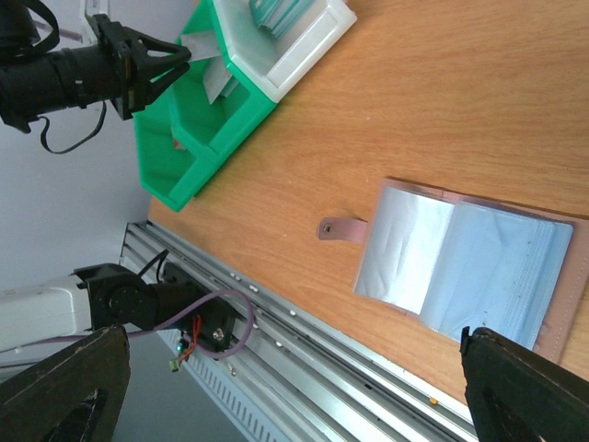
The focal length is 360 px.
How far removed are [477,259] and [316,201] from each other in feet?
0.565

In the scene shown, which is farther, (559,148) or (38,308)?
(38,308)

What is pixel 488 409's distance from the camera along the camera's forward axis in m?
0.082

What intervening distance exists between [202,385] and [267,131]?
34.3cm

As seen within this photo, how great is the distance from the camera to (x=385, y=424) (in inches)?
11.57

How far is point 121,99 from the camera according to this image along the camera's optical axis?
1.346ft

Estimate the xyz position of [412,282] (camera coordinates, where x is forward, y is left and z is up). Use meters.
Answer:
(0.283, -0.095, -0.050)

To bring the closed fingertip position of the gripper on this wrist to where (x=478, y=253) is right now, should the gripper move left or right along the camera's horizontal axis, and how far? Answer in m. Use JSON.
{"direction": "right", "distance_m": 0.128}

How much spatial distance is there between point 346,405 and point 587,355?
0.187 m

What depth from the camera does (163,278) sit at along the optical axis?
587 millimetres

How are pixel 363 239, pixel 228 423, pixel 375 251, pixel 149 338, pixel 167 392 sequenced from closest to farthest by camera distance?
pixel 375 251, pixel 363 239, pixel 228 423, pixel 167 392, pixel 149 338

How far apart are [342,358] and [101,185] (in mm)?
577

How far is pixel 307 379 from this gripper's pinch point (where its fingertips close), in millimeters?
289

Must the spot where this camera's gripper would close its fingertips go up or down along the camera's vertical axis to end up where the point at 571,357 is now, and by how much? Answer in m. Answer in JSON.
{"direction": "down", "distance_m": 0.050}

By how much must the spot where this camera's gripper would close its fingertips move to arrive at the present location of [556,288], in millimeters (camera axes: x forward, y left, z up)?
(127, -163, -10)

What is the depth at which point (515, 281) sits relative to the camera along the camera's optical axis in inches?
9.03

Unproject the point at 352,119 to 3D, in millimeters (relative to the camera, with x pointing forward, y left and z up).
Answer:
(355, -60, 97)

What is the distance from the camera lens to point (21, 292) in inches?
14.77

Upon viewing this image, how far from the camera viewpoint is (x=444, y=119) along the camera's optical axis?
288mm

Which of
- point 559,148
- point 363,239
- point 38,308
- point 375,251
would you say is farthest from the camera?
point 38,308

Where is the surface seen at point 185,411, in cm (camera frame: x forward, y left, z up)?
(50.2, 14.9, -27.0)

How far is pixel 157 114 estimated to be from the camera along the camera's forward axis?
57.6 cm

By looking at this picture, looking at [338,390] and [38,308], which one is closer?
[338,390]

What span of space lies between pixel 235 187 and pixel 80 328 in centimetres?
24.4

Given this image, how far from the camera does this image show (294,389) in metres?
0.370

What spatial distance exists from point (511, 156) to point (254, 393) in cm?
34.7

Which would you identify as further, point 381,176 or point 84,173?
point 84,173
